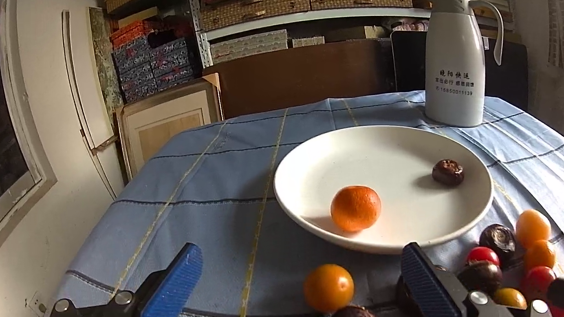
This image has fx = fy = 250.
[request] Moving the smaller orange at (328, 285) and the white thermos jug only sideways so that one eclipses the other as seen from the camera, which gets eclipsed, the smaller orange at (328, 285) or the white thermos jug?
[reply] the white thermos jug
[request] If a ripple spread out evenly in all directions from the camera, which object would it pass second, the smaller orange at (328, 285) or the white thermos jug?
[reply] the white thermos jug
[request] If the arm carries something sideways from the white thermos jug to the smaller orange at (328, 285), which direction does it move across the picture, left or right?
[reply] left
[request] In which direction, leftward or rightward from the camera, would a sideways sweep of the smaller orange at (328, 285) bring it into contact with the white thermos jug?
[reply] rightward
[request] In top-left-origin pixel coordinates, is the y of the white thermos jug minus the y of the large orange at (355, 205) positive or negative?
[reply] negative
